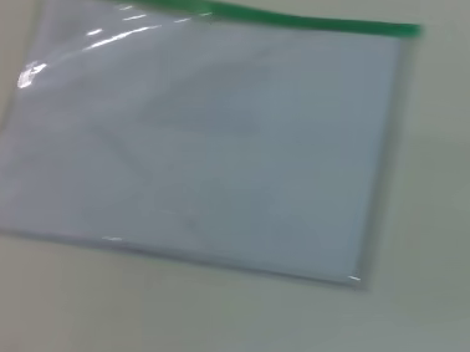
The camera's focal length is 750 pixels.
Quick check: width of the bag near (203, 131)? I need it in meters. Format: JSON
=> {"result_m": 0.314}
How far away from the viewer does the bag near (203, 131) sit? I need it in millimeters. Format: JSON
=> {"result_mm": 593}
